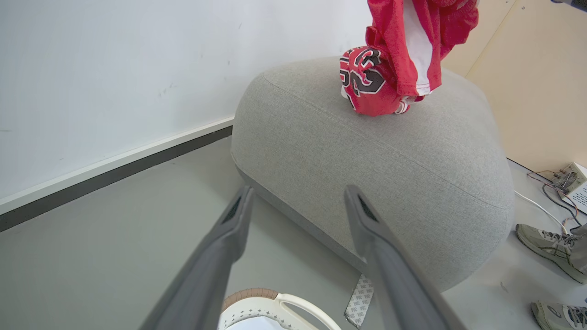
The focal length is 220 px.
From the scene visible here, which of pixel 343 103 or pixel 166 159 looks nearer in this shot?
pixel 343 103

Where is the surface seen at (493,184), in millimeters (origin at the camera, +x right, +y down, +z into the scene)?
(313, 14, 339)

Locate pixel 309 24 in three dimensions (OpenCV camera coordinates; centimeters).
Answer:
(5.6, -56.6, 81.9)

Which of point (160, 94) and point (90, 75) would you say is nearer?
point (90, 75)

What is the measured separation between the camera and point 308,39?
0.868 m

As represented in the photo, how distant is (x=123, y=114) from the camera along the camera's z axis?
1.555 feet

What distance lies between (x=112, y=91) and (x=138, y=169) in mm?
213

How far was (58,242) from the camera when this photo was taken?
0.407 meters

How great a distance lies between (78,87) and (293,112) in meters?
0.395

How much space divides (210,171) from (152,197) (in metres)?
0.166

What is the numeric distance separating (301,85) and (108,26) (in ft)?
1.177

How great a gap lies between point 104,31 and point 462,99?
791 millimetres

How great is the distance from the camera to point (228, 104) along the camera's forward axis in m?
0.722

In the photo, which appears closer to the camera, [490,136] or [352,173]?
[352,173]

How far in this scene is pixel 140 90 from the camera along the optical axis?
1.566 feet

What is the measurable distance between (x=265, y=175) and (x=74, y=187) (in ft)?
1.368

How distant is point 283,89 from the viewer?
16.73 inches

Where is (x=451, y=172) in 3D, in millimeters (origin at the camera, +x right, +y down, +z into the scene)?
(243, -6, 338)

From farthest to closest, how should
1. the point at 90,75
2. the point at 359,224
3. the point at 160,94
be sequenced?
the point at 160,94 → the point at 90,75 → the point at 359,224

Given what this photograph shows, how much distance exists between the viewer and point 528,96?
110.8cm

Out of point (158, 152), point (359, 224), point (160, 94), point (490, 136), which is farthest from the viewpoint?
point (158, 152)

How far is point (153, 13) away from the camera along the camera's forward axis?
41.4 cm

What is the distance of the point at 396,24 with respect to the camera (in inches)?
10.79
